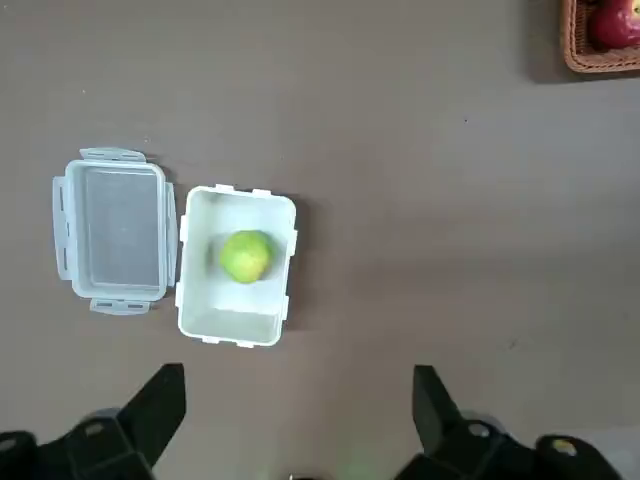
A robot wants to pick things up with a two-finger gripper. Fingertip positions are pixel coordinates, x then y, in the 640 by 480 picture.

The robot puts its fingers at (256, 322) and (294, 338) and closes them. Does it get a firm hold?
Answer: No

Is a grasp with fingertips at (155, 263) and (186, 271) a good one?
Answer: No

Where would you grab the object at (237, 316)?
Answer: [[268, 273], [302, 287]]

